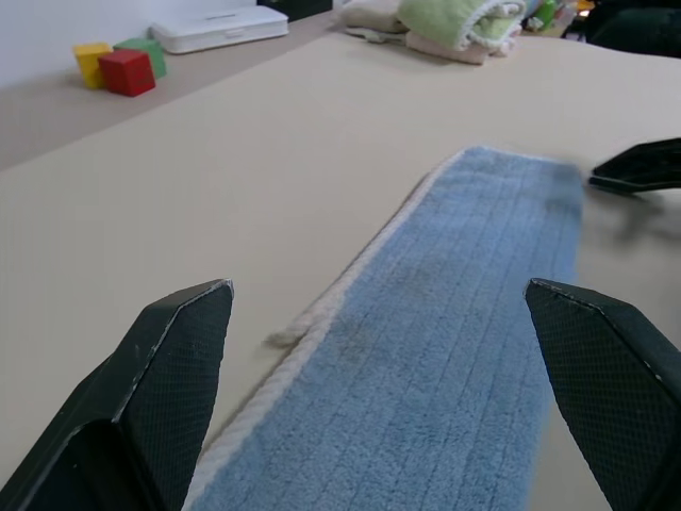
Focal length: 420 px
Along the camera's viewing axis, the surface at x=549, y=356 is 9.1 cm out.
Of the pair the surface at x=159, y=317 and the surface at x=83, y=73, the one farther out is the surface at x=83, y=73.
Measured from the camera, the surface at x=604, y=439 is 7.1 cm away.
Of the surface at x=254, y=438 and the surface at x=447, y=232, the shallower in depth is the surface at x=254, y=438.
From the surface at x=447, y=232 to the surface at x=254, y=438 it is 17.4 cm.
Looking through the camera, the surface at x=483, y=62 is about 58.3 cm away.
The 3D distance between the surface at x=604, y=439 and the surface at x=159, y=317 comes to 8.0 cm.
